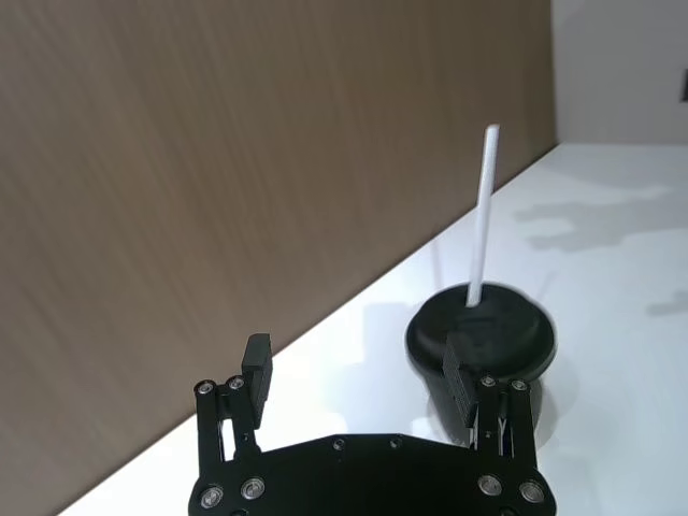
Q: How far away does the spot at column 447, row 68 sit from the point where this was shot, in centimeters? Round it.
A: Roughly 56cm
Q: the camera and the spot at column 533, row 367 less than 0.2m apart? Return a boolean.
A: False
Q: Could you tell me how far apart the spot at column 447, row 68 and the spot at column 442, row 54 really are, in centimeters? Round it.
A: Roughly 2cm
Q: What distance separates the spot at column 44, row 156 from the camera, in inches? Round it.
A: Roughly 11in
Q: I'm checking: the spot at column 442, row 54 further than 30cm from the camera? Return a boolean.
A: True
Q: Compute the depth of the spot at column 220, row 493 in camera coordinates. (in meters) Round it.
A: Roughly 0.11m
